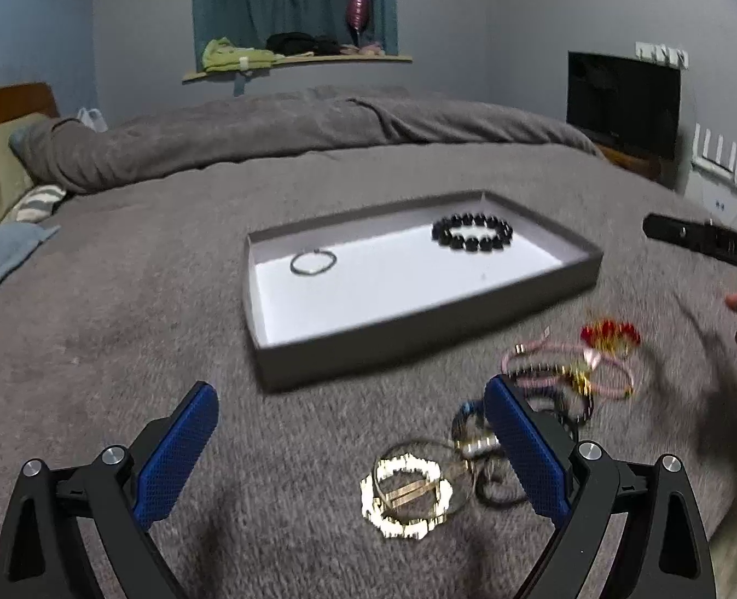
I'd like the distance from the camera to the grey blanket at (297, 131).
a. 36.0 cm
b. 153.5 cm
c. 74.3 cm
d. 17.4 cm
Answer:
c
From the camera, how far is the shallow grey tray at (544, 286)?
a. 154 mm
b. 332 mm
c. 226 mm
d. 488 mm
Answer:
c
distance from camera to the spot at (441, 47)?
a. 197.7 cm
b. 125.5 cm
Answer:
a
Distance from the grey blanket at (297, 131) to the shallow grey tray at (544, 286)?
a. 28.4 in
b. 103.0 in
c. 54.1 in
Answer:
a
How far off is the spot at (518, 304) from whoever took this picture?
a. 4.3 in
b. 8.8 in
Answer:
b
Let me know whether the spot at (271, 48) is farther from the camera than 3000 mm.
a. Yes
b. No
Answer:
b
